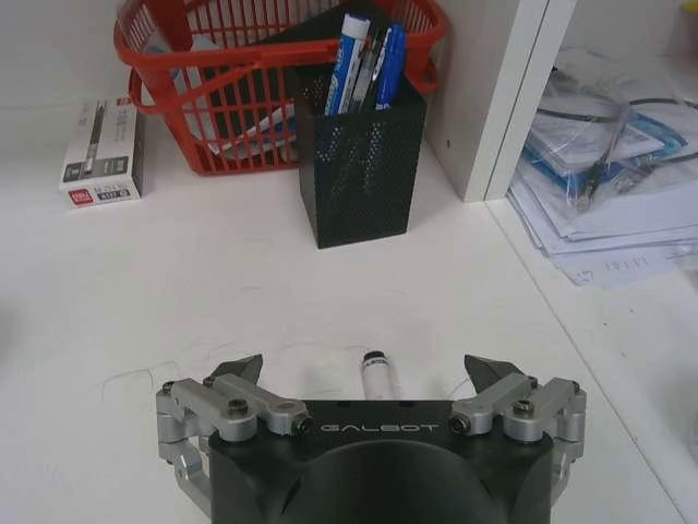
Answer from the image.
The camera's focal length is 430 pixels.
Let me know the depth of the point at [98, 457]. [cm]
=> Approximately 22.6 cm.
Is the point at [335, 61] further away from the camera than the point at [396, 234]?
=> no
Determine the additional camera distance of the point at [75, 48] over the point at [553, 287]. [cm]
=> Close to 11.8 cm.
Between the point at [67, 391] and the point at [300, 260], which is at greater depth?
=> I'd go with the point at [300, 260].
